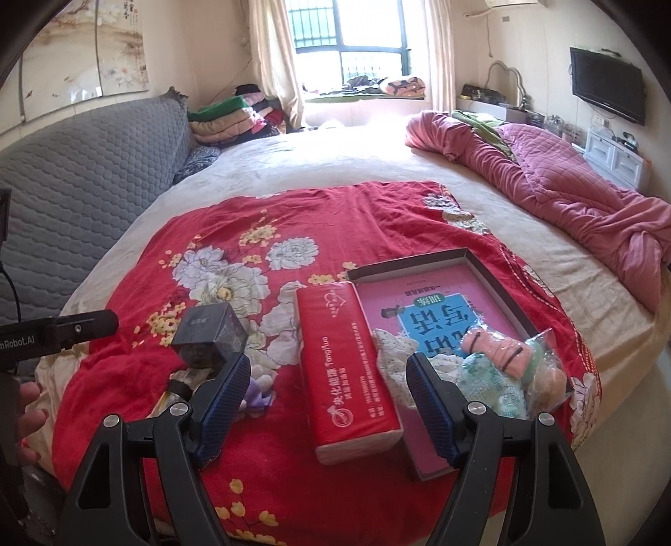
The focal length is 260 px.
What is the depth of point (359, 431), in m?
0.176
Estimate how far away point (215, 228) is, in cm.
60.3
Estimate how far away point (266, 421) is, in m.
0.262
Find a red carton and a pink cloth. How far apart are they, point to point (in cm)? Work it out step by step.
Red carton: pixel (352, 418), depth ≈ 18.4 cm
Pink cloth: pixel (537, 188), depth ≈ 51.9 cm
Gap across the image ≈ 68.2 cm
Depth gap = 51.9 − 18.4 = 33.5 cm
Straight-line distance = √(gap across the image² + depth gap²) = √(68.2² + 33.5²) = 76.0 cm
